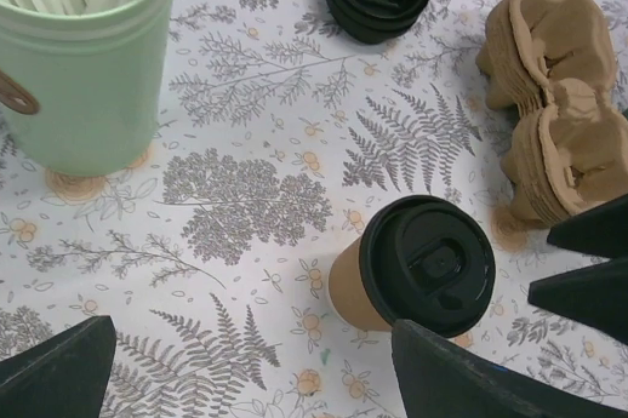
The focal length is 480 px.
Query: Cutting the photo along a vertical line between the cup and the black lid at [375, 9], which half, right or left, would the black lid end up in?
Result: right
Query: If this photo were rotated 180 degrees, would the cup end up to the right or left of the black lid?
Result: right
Query: Suppose the cup and the black lid were shifted, keeping their distances from the camera, so it looked straight through both. Which would be at the back, the black lid or the cup?
Result: the black lid
Query: If this image loads line by line from the bottom up, which of the cup or the black lid appears on screen first?
Result: the cup
Query: Towing the black lid and the cup away from the lens together, is the cup the trailing one?
Result: yes
